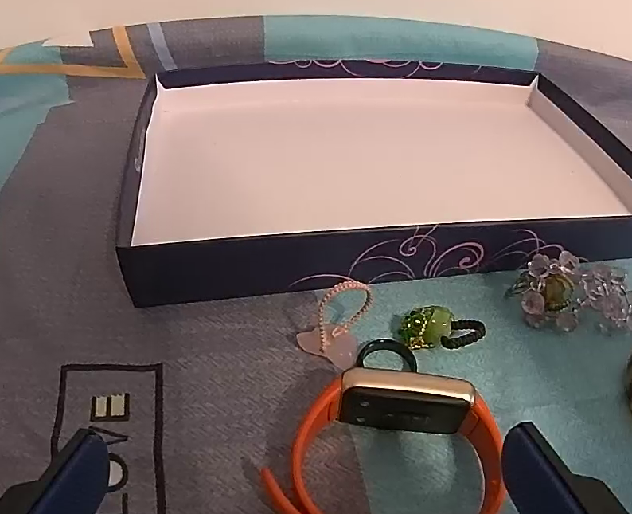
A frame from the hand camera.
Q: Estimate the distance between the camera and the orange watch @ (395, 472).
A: The orange watch @ (395, 472) appears at a camera distance of 14.4 centimeters.
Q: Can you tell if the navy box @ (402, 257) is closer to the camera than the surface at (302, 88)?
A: Yep.
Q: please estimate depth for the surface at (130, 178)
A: The surface at (130, 178) has a depth from the camera of 20.9 centimeters.
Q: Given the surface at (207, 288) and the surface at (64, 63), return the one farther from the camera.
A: Comparing the surface at (207, 288) with the surface at (64, 63), the object at greater depth is the surface at (64, 63).
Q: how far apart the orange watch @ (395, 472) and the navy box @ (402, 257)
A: Measured in 3D, the distance from the orange watch @ (395, 472) to the navy box @ (402, 257) is 8.7 centimeters.
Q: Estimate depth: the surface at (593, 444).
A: The range from the camera to the surface at (593, 444) is 15.1 centimeters.
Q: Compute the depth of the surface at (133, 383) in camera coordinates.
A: In camera coordinates, the surface at (133, 383) has a depth of 16.2 centimeters.
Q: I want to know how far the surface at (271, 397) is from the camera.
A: Along the camera's viewing axis, the surface at (271, 397) is 16.3 centimeters out.
